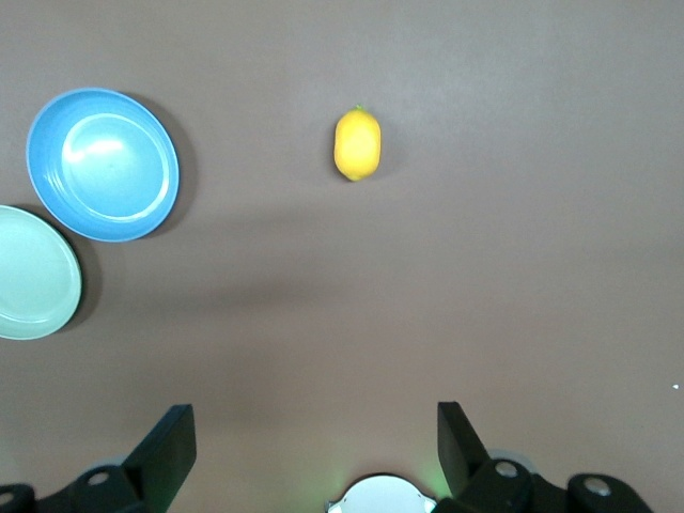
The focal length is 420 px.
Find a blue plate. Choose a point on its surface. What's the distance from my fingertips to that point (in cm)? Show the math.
Where the fingertips would meet: pixel (317, 408), depth ~ 16.4 cm
Blue plate: pixel (100, 155), depth ~ 55.0 cm
Forward = object depth - fingertip depth = 55.0 - 16.4 = 38.6 cm
Right of the fingertips ~ -31.5 cm
Down from the fingertips ~ -19.7 cm
Distance = sqrt(forward**2 + right**2 + down**2) = sqrt(38.6**2 + (-31.5)**2 + (-19.7)**2) = 53.6 cm
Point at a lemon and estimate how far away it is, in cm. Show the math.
Pixel: (357, 130)
Edges: (357, 106), (357, 180)
Size in pixels = 180 - 106 = 74 px
True size ~ 9.1 cm
Depth = focal length * true size / size in pixels = 420 * 9.1 / 74 = 51.6 cm
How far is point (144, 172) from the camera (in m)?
0.555
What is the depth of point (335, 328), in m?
0.623
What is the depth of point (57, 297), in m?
0.600
